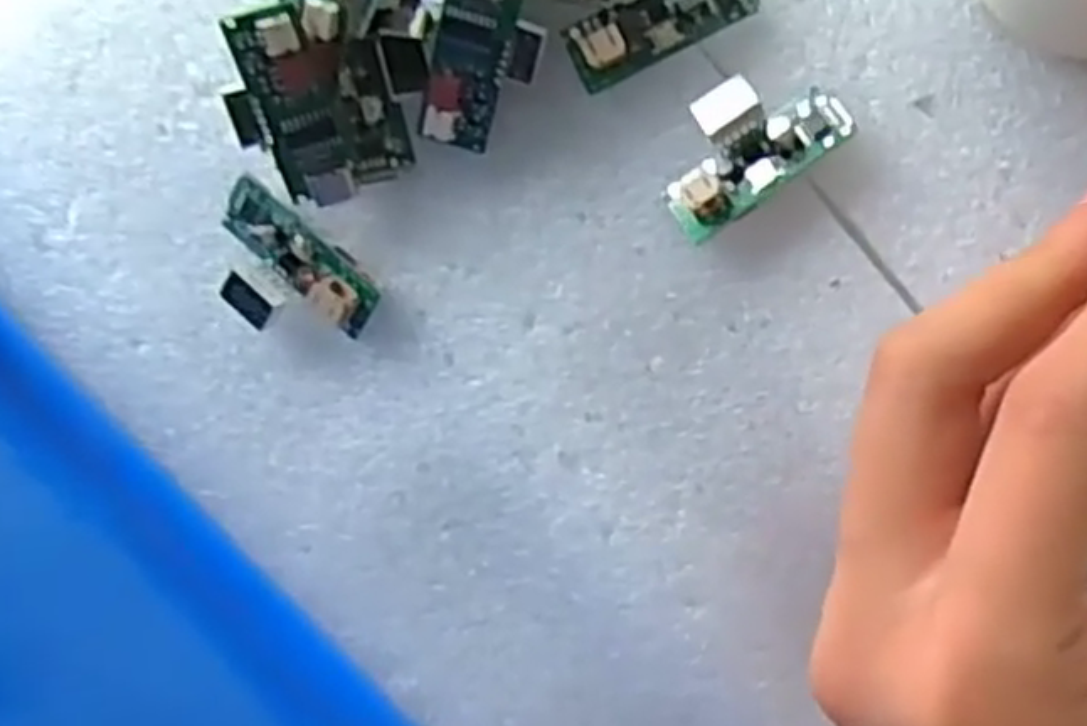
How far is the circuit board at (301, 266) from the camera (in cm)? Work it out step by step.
Edges: (229, 197), (371, 317)
True span ≈ 3.8 cm
Apparent span = √((371 − 229)² + (317 − 197)²) = 186 px
Focal length ≈ 1180 px
Distance = focal length × true span ÷ apparent span = 1180 × 3.8 ÷ 186 = 24.1 cm
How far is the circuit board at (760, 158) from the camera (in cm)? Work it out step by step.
Edges: (674, 219), (839, 99)
True span ≈ 4.0 cm
Apparent span = √((839 − 674)² + (219 − 99)²) = 204 px
Distance = focal length × true span ÷ apparent span = 1180 × 4.0 ÷ 204 = 23.1 cm
